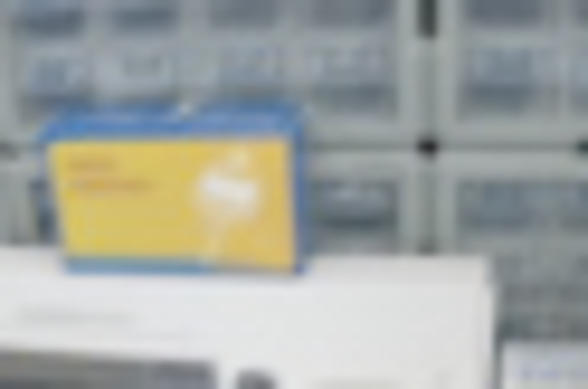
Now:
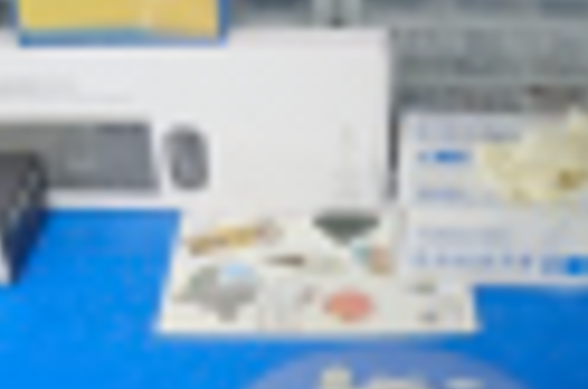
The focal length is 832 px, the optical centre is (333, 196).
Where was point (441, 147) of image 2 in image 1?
out of view
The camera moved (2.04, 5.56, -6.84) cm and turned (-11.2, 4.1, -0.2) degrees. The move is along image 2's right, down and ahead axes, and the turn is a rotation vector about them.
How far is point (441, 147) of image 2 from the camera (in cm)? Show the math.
In image 1: out of view, so can't triangulate
Depth by eye ≈ 58.1 cm
